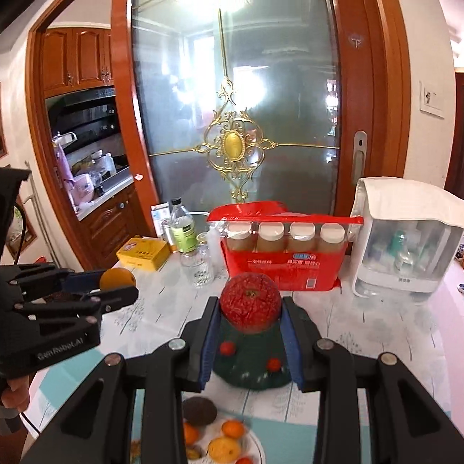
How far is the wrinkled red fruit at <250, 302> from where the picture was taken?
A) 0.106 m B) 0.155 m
A
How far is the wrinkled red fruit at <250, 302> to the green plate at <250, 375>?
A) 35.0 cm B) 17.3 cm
A
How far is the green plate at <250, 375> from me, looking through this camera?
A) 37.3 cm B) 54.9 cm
A
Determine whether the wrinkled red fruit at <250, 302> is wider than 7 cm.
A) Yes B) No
B
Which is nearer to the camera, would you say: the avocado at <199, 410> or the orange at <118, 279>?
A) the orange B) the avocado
A
